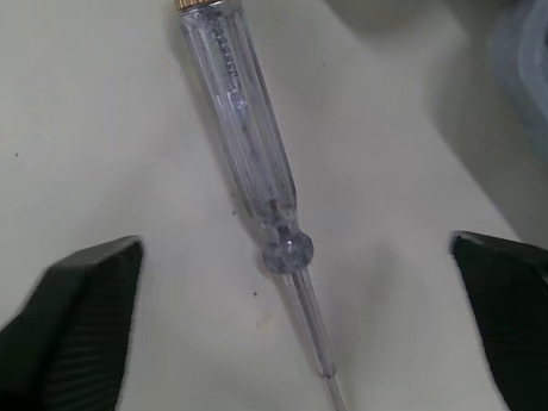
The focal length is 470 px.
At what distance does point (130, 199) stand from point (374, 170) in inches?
2.28

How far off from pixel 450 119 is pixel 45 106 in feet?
0.298

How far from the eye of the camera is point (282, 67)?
4.03 inches

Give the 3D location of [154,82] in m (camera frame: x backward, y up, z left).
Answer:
(-0.100, 0.027, 0.026)

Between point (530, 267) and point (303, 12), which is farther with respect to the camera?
point (303, 12)

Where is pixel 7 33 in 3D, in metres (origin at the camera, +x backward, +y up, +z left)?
(-0.095, 0.036, 0.055)

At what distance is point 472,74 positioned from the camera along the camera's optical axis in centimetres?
10.4

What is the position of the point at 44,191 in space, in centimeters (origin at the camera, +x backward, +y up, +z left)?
(-10.5, 0.3, 5.3)

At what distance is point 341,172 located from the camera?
0.111 metres

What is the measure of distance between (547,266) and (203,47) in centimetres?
7.6

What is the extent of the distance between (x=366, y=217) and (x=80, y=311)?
0.235 feet

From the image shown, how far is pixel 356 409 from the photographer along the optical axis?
5.15 inches

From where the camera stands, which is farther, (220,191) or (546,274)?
(220,191)

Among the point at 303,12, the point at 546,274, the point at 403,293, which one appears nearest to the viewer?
the point at 546,274

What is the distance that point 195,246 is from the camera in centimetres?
11.2

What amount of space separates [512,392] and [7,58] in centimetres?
11.7

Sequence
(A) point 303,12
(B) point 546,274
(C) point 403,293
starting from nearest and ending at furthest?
1. (B) point 546,274
2. (A) point 303,12
3. (C) point 403,293

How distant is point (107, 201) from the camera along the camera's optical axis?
107 millimetres

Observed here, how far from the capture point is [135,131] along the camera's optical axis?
103 mm

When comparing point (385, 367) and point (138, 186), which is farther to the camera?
point (385, 367)

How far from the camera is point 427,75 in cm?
10.5

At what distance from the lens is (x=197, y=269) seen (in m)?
0.114

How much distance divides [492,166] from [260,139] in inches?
2.19
